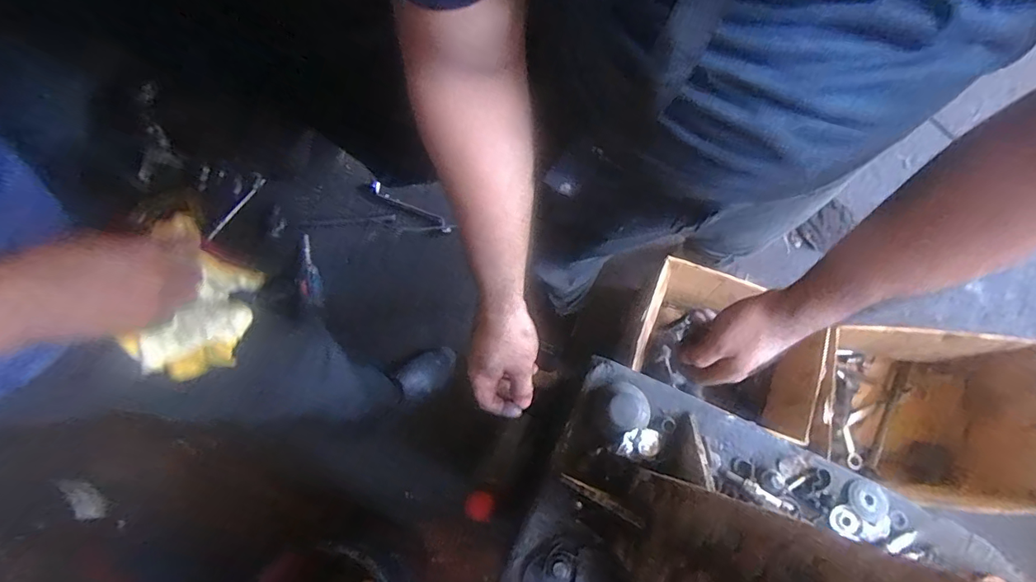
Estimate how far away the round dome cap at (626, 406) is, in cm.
61.5
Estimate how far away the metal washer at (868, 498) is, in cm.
59.2
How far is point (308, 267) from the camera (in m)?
1.228
